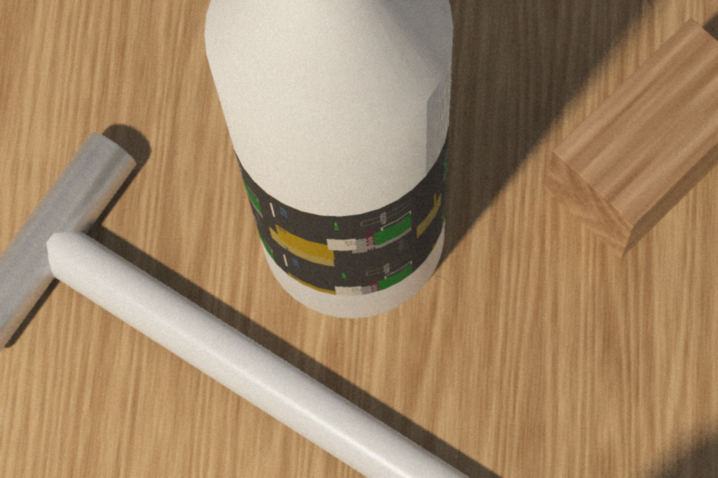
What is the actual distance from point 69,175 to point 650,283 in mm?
280

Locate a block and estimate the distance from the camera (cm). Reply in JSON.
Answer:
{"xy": [643, 143], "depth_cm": 79.1}

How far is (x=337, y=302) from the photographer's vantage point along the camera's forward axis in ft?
2.625

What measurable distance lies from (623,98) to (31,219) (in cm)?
28.1

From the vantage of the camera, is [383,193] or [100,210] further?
[100,210]

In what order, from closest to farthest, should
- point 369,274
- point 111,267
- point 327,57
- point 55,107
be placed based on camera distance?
point 327,57
point 369,274
point 111,267
point 55,107

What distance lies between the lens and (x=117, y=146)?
0.829 metres

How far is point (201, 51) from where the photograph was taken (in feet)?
2.854

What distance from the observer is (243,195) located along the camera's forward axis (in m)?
0.846

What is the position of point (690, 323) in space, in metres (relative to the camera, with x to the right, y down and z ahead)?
(0.156, 0.040, 0.820)

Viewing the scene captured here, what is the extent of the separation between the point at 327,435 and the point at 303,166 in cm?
19.6

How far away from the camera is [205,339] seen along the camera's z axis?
0.799m

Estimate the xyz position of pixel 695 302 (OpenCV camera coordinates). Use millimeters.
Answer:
(159, 30, 823)

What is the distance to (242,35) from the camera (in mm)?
591

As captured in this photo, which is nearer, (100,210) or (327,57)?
(327,57)

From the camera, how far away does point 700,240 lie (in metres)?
0.832

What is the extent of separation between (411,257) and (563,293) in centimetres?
9.7

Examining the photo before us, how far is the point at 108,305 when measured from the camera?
0.812 m
